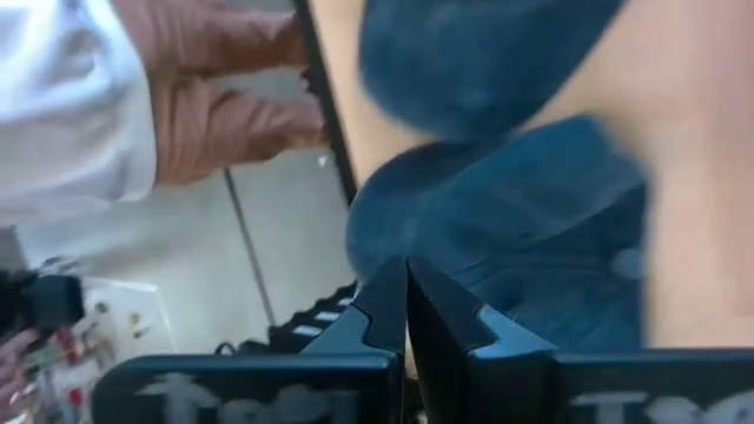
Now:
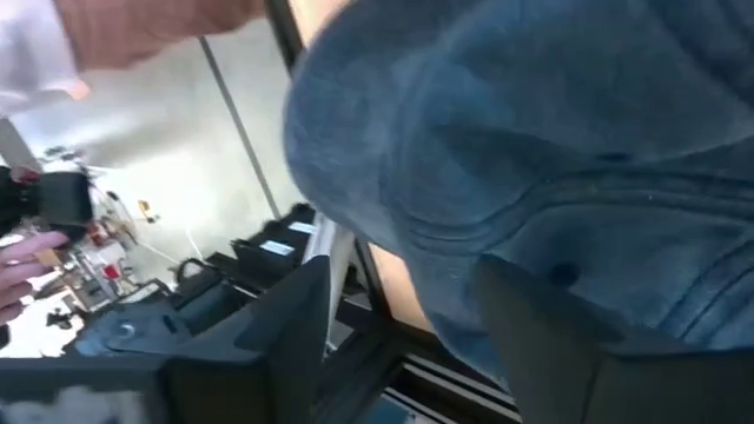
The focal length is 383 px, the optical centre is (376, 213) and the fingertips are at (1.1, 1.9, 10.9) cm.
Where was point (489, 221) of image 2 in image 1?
[466, 271]
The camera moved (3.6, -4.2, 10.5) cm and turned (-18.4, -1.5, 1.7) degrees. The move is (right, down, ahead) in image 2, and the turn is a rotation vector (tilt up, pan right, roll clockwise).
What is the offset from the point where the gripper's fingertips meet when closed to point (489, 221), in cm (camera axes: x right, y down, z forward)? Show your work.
Match in image 1: (466, 271)
Lens distortion: small
Without the rotation = (466, 271) rotated by (18.4, 1.5, -1.7) degrees = (477, 144)
Disparity in y = 144 - 221 = -77 px
Pixels from centre = 144 - 213 = -69 px
Depth = (focal length × move down - pixels from centre × move ahead) / disparity = (383 × (-4.2) - (-69) × 10.5) / (-77) = (-1608.6 - (-724.5)) / (-77) = -884.1 / (-77) = 11.5 cm
Right of the camera = (x - centre x) × depth / focal length = (489 - 376) × 11.5 / 383 = 3.4 cm
Down from the camera = (y - centre y) × depth / focal length = (221 - 213) × 11.5 / 383 = 0.2 cm
Offset = (right, down, depth) - fingertips = (3.4, 0.2, 11.5) - (1.1, 1.9, 10.9) = (2.3, -1.7, 0.6) cm
Would closing now pinch that exact spot? maybe
